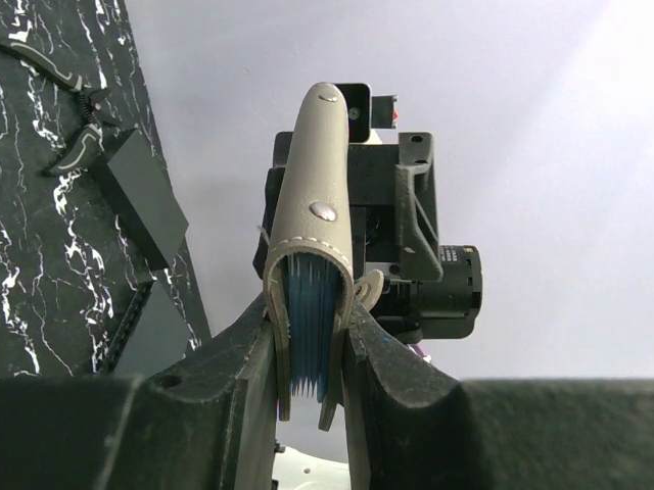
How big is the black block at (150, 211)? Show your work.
Real size: about 16.6 cm
Endpoints: (109, 140), (175, 254)
Size in the image = sqrt((175 - 109)^2 + (254 - 140)^2) = 132 px
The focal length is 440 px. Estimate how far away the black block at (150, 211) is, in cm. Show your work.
Depth = focal length * real size / size in the image = 440 * 16.6 / 132 = 55.3 cm
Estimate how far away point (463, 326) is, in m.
0.340
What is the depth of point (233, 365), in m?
0.085
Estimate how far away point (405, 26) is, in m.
0.618
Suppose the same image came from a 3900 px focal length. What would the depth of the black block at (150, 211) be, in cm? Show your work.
Depth = focal length * real size / size in the image = 3900 * 16.6 / 132 = 490.5 cm
